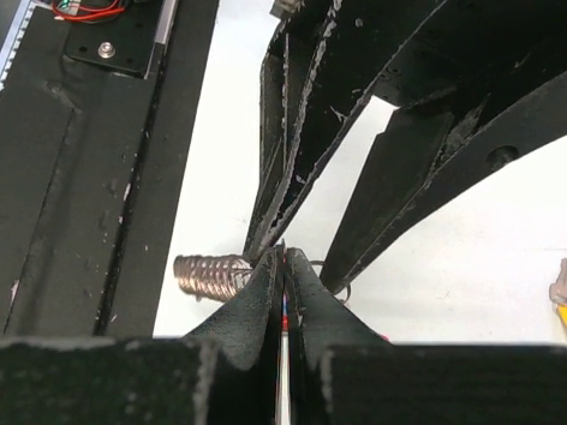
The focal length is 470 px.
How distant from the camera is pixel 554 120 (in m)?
0.115

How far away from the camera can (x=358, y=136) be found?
1.520ft

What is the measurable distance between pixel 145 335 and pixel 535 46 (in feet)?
1.083

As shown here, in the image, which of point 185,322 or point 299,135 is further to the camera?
point 185,322

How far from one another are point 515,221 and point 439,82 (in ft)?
1.283

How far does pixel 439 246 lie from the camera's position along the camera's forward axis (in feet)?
1.472

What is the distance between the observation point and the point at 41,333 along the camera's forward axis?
13.47 inches

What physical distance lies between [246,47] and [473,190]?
10.70 inches

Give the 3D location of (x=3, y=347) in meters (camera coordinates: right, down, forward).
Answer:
(-0.021, 0.010, 0.035)

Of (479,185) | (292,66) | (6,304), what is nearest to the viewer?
(292,66)

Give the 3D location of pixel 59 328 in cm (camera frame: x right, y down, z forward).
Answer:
(-16.4, 8.5, 34.6)

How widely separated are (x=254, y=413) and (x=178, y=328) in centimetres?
33.3

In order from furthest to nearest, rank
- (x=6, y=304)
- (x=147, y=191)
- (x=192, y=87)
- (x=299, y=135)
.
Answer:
(x=192, y=87), (x=147, y=191), (x=6, y=304), (x=299, y=135)

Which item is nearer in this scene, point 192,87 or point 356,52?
point 356,52

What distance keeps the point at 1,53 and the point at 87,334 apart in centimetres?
25.1

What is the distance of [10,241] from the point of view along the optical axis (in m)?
0.355

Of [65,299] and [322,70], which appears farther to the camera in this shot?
[65,299]

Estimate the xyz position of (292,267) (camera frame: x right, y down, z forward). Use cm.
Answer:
(0.2, 1.4, 12.4)

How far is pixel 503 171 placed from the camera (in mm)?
497

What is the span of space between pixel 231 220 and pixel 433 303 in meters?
0.199

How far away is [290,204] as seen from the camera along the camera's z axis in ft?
0.478

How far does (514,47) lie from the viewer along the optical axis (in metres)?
0.119

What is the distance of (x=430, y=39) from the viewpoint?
130 millimetres
